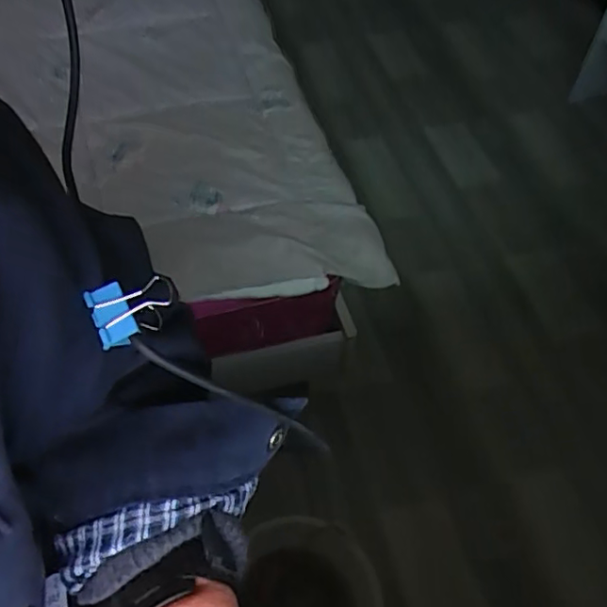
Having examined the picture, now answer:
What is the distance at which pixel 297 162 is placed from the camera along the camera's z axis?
3.759 feet

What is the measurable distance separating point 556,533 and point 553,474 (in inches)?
5.13

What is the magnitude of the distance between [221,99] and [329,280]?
45.7cm

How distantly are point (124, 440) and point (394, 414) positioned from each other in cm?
108.4

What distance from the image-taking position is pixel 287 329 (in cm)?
114.8

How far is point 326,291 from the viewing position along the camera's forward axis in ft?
3.573

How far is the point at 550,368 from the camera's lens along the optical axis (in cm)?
142.0

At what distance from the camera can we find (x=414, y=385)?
1.324 m

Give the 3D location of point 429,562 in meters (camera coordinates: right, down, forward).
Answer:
(0.251, 0.517, 1.214)

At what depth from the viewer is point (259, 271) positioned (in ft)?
3.316

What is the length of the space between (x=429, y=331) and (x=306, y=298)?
1.249 ft

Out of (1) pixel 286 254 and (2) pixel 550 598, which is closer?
(1) pixel 286 254

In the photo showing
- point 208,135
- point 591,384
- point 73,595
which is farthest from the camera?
point 591,384

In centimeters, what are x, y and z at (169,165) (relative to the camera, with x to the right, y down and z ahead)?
(-27.4, -28.2, 120.3)

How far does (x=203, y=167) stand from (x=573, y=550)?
1.069 m

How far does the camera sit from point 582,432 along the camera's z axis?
139.0cm

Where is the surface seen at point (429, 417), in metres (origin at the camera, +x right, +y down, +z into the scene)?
(0.275, 0.248, 1.324)

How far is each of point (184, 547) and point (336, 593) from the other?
906 mm

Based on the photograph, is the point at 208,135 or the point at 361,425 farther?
the point at 361,425

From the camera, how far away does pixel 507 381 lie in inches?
54.80

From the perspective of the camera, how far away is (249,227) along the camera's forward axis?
3.377ft

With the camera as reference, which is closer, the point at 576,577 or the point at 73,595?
the point at 73,595

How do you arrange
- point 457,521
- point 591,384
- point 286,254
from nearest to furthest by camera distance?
point 286,254 → point 457,521 → point 591,384
